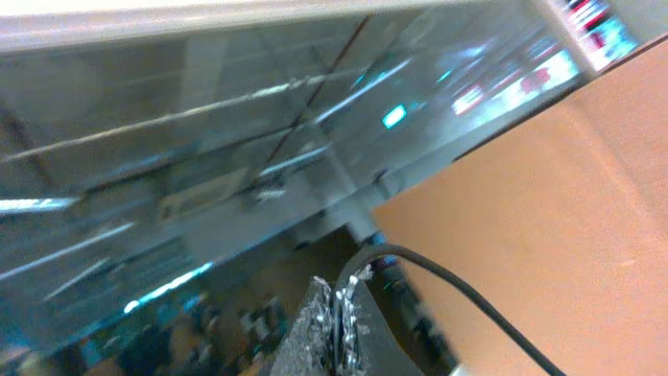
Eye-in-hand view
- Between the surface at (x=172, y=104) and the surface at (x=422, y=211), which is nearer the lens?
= surface at (x=422, y=211)
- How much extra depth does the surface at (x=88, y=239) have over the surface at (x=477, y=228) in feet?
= 7.4
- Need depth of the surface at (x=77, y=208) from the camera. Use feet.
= 8.1
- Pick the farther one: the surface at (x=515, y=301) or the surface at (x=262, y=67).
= surface at (x=262, y=67)
